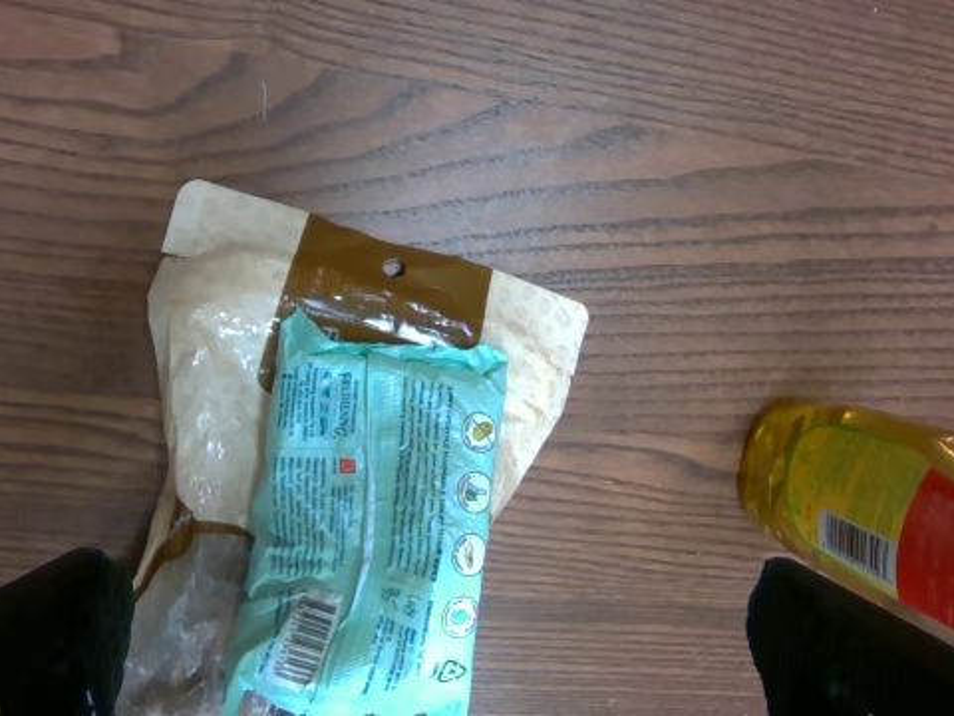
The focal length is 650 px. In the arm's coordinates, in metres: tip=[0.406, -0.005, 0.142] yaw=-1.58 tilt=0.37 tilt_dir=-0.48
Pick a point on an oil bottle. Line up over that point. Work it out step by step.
Oil bottle: pixel (897, 530)
Going straight down, the gripper lands at: (366, 426)
Offset right in the image ≈ 0.166 m
Offset up in the image ≈ -0.032 m
Image right, in the arm's axes = (cos(yaw), sin(yaw)) = (cos(-1.58), sin(-1.58)) = (-0.009, -1.000)
Image up, in the arm's axes = (-sin(yaw), cos(yaw)) = (1.000, -0.009)
Move = offset right · image right + offset up · image up = 0.166 · (-0.009, -1.000) + (-0.032) · (1.000, -0.009) = (-0.033, -0.166) m
Goal = tip + move = (0.406, -0.005) + (-0.033, -0.166) = (0.373, -0.171) m
Distance to move = √((-0.033)² + (-0.166)²) = 0.169 m
Already lined up (within 0.02 m)? 0.169 ≥ 0.02, so no
